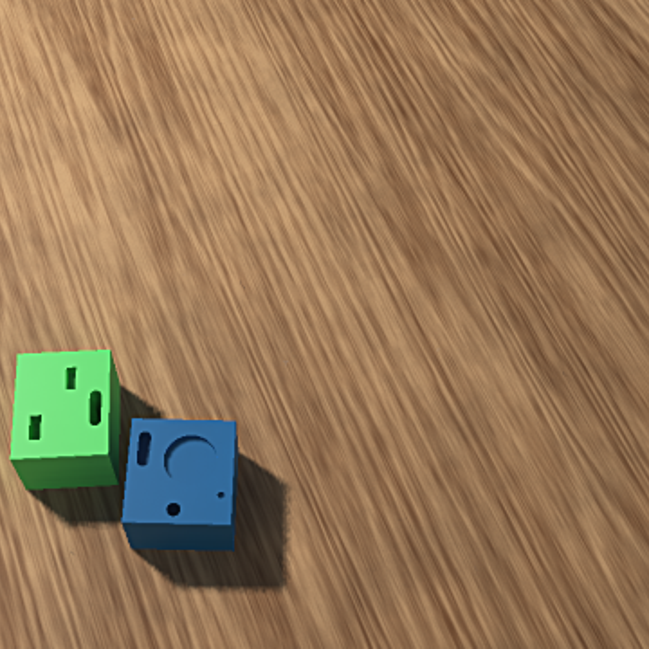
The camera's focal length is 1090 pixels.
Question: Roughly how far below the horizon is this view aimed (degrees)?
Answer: 60

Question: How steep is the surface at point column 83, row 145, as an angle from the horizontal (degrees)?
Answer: 0

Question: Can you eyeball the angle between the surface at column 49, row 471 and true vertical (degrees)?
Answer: 0

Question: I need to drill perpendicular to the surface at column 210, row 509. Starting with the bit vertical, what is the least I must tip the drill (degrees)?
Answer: 1

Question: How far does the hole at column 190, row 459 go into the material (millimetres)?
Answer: 4

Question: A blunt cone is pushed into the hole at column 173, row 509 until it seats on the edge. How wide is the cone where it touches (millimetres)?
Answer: 9

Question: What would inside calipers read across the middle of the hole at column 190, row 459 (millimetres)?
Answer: 35

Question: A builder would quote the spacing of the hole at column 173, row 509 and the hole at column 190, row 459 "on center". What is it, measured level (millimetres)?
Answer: 36

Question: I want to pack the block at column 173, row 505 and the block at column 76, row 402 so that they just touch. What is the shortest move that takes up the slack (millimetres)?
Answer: 13

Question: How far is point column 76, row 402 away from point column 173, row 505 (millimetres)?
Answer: 99

